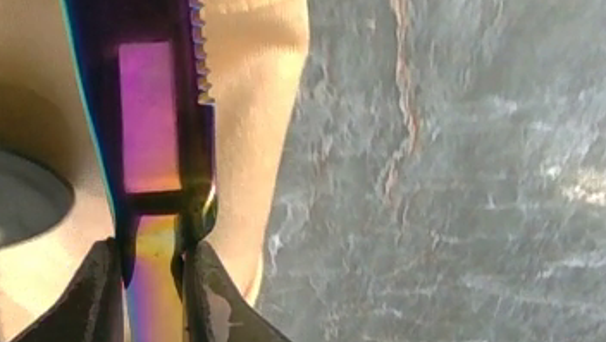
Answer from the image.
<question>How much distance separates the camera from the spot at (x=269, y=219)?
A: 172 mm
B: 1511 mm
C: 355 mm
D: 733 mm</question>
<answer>A</answer>
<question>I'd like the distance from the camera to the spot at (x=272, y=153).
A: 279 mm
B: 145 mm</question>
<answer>B</answer>
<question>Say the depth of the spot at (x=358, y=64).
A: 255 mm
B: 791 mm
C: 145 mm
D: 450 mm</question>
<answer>C</answer>
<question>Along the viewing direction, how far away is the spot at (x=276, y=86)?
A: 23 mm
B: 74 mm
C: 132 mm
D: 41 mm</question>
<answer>C</answer>
